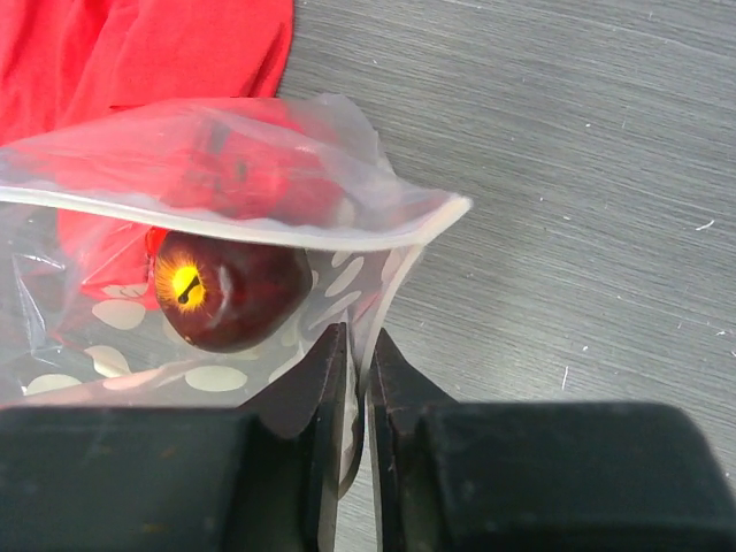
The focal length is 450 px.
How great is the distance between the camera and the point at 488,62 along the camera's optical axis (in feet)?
1.027

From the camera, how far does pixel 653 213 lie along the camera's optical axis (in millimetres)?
302

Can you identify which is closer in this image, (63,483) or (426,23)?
(63,483)

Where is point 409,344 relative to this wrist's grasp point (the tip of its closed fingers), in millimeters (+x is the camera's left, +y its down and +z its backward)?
(-37, 28, -180)

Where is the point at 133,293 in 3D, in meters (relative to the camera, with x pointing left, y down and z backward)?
(0.168, 0.009, -0.332)

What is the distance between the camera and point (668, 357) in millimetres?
304

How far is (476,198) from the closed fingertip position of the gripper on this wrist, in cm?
20.3

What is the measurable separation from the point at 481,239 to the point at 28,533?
1.025 ft

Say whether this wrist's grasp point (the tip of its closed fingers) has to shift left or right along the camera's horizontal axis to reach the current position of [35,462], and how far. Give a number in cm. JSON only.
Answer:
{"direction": "left", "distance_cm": 2.1}

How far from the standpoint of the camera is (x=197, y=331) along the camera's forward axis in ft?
0.753

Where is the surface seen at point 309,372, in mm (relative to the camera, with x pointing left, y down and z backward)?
(12, 20, -101)

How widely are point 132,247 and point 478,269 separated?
9.78 inches

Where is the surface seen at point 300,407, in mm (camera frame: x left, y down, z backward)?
(11, 23, -81)

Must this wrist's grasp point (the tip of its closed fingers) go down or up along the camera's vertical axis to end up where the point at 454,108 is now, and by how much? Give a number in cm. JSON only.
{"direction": "up", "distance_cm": 14.0}

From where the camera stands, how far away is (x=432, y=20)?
0.317 meters

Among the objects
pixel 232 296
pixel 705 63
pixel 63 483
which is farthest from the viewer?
pixel 705 63

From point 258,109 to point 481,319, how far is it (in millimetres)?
218

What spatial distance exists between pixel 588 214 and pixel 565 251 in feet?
0.096

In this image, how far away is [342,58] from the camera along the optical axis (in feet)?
1.075

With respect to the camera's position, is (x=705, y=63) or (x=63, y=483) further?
(x=705, y=63)

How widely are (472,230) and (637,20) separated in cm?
17.6

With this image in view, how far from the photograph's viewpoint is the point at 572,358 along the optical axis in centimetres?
31.4

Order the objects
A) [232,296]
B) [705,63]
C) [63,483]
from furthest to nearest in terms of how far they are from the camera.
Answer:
[705,63] → [232,296] → [63,483]

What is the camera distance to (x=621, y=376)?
1.014 ft

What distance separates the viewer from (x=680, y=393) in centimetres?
30.4

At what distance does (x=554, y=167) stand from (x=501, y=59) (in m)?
0.084

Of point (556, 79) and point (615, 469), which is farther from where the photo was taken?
point (556, 79)
